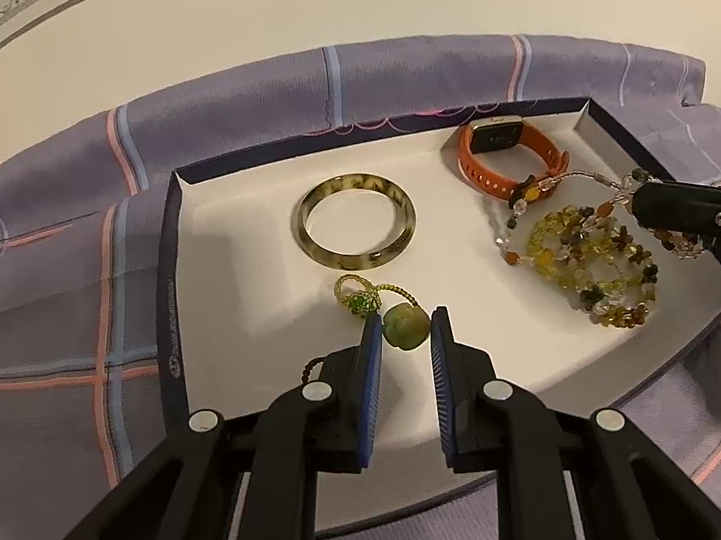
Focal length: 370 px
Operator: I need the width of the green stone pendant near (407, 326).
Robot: 1.7 cm
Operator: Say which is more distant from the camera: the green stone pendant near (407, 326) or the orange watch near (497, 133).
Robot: the orange watch
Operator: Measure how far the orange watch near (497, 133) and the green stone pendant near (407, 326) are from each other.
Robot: 15.4 cm
